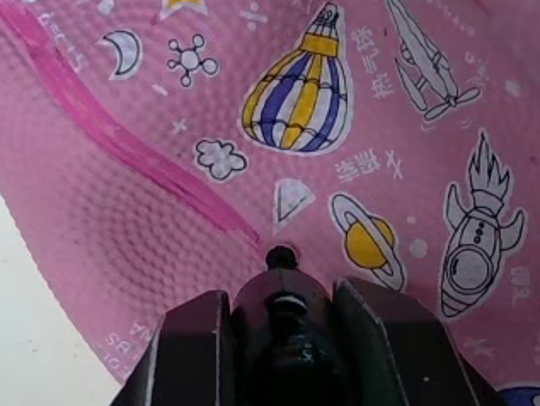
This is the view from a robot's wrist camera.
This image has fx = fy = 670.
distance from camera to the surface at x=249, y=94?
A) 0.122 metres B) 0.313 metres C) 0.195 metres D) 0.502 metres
A
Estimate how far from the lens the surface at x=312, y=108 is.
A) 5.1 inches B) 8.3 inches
A
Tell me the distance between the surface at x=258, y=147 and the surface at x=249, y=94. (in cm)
1.0 centimetres
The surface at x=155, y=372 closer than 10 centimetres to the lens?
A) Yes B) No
A
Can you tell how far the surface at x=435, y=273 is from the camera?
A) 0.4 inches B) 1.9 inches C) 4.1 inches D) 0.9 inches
C
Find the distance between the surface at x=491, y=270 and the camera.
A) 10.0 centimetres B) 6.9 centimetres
A
